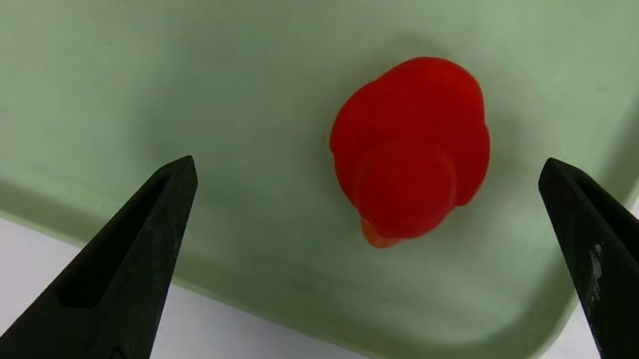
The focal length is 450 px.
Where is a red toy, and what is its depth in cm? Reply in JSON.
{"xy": [413, 141], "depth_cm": 11.3}
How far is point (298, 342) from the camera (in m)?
0.17
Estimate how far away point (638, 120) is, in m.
0.14
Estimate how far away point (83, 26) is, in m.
0.14
